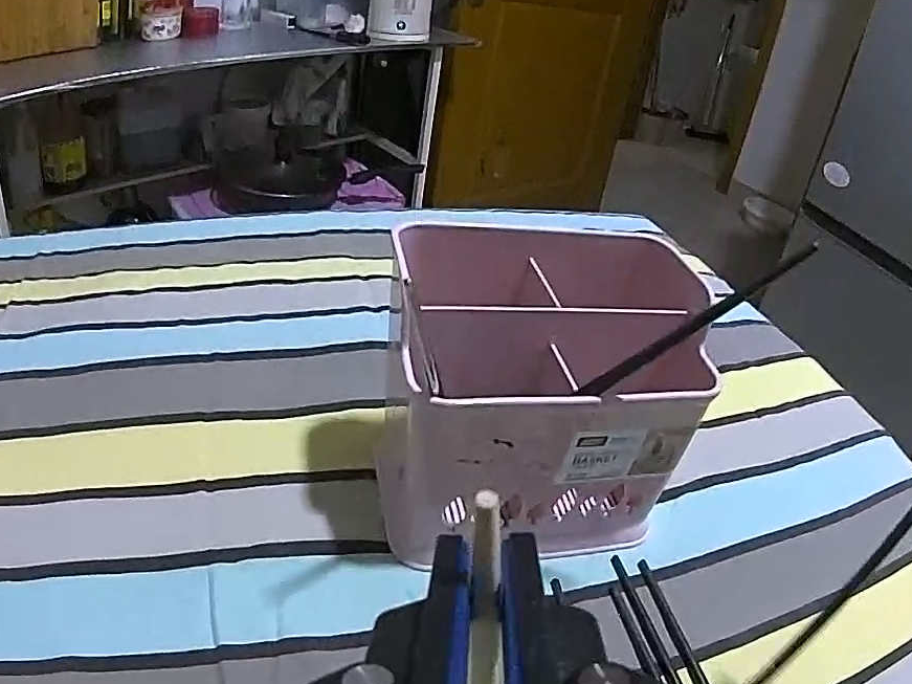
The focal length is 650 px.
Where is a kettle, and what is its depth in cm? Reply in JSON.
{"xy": [405, 0], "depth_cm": 121.4}
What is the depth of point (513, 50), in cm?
160.5
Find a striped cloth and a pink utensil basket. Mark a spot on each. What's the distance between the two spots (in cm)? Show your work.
Striped cloth: at (109, 510), depth ~ 29.7 cm
Pink utensil basket: at (504, 316), depth ~ 28.4 cm
Gap across the image ~ 22.8 cm
Depth gap = 29.7 - 28.4 = 1.3 cm
Straight-line distance = sqrt(gap across the image**2 + depth gap**2) = sqrt(22.8**2 + 1.3**2) = 22.8 cm
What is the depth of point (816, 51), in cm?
239.6
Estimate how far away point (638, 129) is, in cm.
339.2
